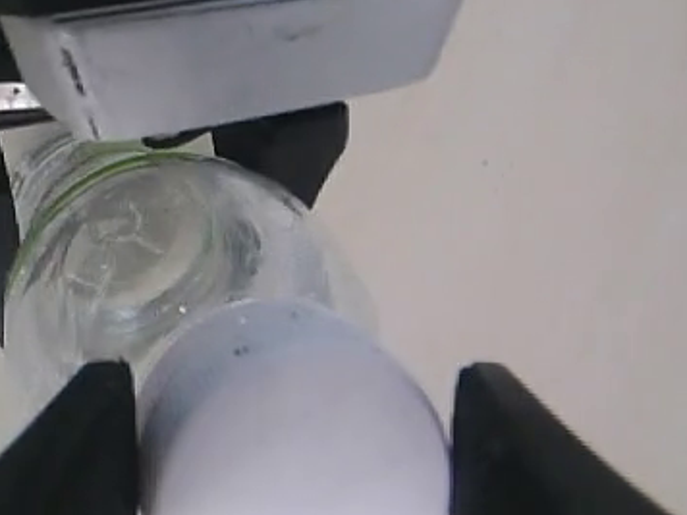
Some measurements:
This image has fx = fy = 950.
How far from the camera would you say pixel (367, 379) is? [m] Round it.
0.11 m.
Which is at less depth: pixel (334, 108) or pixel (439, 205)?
Pixel (334, 108).
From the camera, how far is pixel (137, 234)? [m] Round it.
0.18 m.
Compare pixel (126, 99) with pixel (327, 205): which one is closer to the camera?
Pixel (126, 99).
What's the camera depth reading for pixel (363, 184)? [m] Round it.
0.39 m.
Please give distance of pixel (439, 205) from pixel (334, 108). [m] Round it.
0.19 m.
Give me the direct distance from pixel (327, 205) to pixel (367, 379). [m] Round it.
0.28 m.
